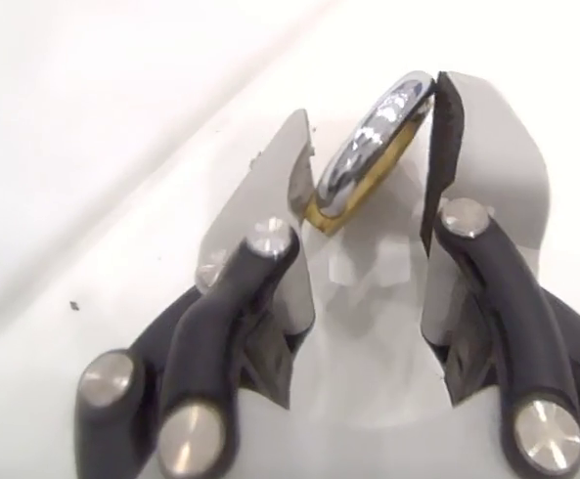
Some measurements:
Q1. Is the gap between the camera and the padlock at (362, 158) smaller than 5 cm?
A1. No.

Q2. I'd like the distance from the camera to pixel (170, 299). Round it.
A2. 16 cm.

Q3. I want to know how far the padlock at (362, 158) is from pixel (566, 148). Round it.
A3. 9 cm.

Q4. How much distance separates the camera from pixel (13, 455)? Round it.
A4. 16 cm.

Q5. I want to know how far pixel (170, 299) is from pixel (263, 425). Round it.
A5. 9 cm.

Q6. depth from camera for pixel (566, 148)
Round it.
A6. 14 cm.

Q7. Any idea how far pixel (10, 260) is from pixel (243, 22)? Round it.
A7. 10 cm.

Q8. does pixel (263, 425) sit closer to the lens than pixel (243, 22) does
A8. Yes.

